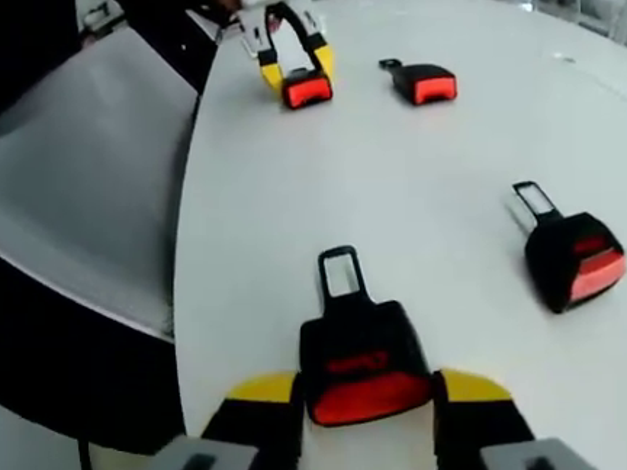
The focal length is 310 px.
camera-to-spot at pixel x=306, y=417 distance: 11.9cm
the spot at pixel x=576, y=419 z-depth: 7.8cm
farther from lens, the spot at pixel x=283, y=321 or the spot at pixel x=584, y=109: The spot at pixel x=584, y=109
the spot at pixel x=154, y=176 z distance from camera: 28.2cm
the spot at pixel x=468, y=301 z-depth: 13.5cm
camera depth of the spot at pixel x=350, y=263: 16.8cm
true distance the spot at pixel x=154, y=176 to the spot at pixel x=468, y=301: 29.8cm
